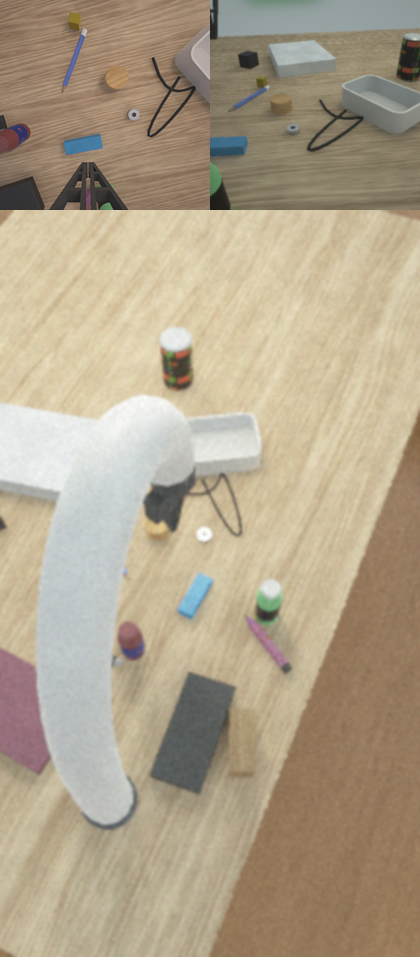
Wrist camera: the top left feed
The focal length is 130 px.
Question: depth from camera for the block at x=83, y=144
Answer: 0.29 m

Question: How much farther than the bottle at x=8, y=139 is the pencil at x=74, y=58 from the camera?
Answer: 0.07 m

Question: Find the distance between the cylinder at x=116, y=77 and the camera.
Answer: 0.28 m

Question: Range to the plug at x=0, y=122?
Answer: 0.27 m

Question: For the log: distance between the bottle at x=8, y=139 and the cylinder at x=116, y=77?
Answer: 0.23 m

